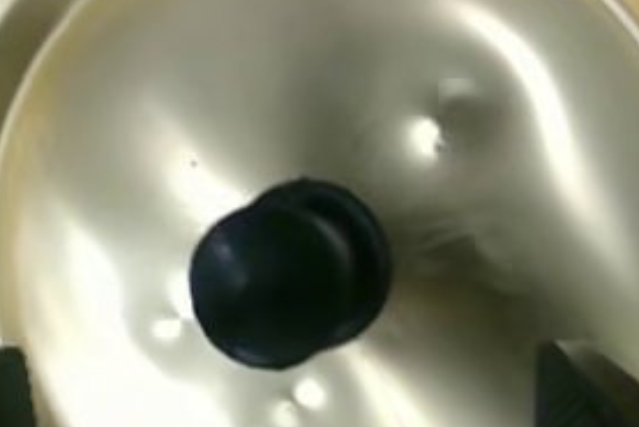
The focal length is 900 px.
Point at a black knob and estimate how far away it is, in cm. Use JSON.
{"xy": [289, 273], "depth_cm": 12.7}
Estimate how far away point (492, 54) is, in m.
0.153
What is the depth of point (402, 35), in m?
0.157
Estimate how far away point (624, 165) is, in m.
0.147
